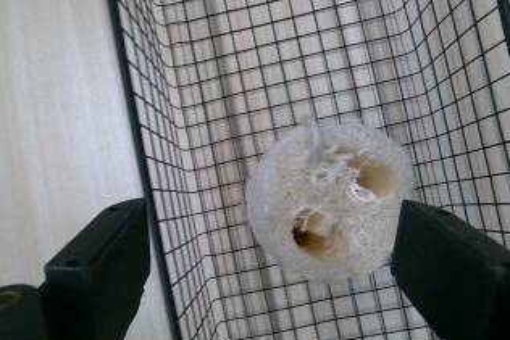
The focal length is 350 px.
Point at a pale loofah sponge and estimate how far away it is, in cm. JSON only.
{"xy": [331, 182], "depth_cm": 12.6}
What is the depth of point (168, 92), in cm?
21.8
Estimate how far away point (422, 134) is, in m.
0.204
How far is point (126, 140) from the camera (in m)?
0.219
